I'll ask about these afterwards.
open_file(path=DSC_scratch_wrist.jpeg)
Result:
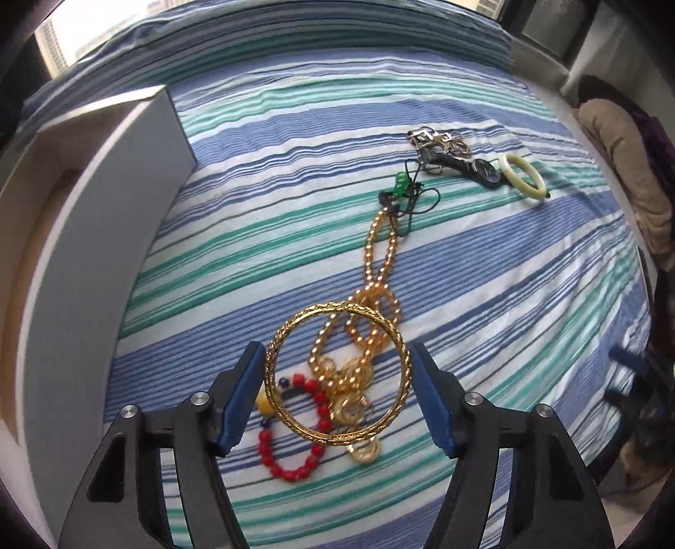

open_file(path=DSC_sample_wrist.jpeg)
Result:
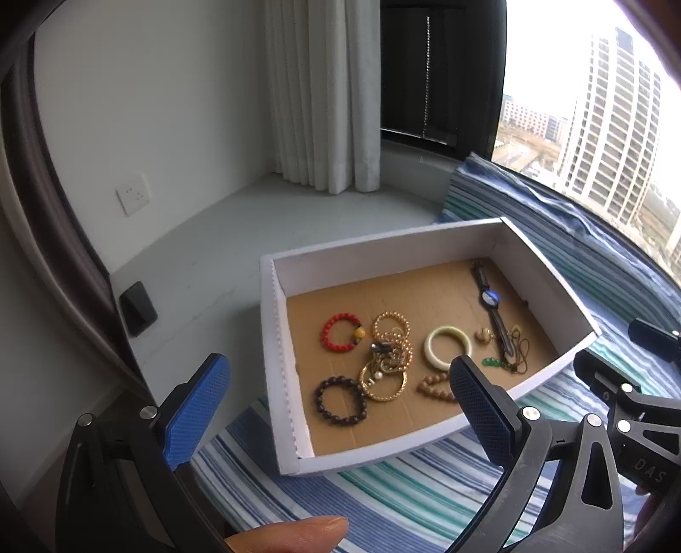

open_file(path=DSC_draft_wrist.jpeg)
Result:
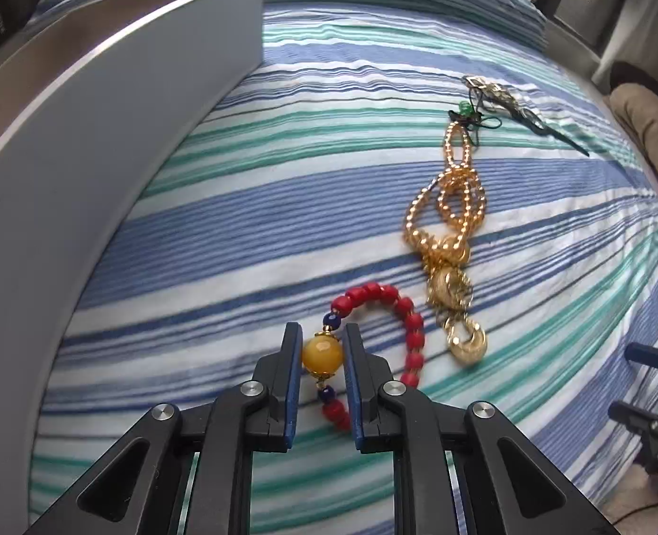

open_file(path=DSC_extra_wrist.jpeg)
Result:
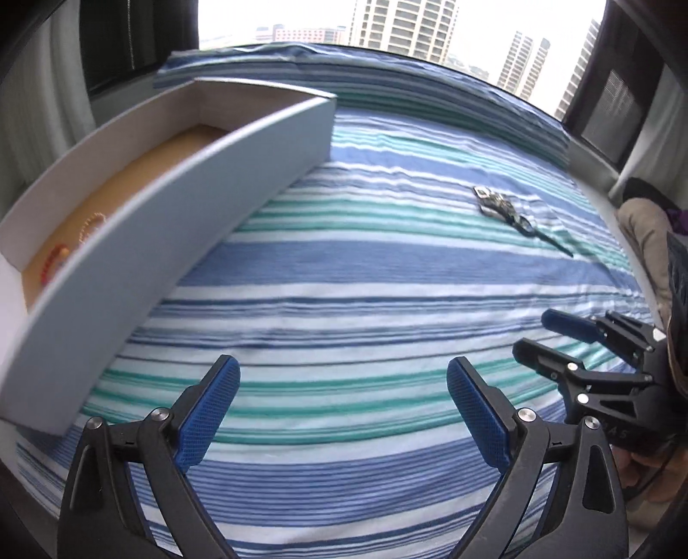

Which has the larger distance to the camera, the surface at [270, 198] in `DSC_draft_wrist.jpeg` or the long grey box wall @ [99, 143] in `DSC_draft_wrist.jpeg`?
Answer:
surface at [270, 198] in `DSC_draft_wrist.jpeg`
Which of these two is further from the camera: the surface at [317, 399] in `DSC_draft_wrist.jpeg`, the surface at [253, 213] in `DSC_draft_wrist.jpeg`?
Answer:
surface at [253, 213] in `DSC_draft_wrist.jpeg`
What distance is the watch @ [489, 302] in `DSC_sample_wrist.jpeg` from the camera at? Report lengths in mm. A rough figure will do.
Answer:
400
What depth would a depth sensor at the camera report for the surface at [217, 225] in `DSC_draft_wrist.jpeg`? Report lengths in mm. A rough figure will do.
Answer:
147
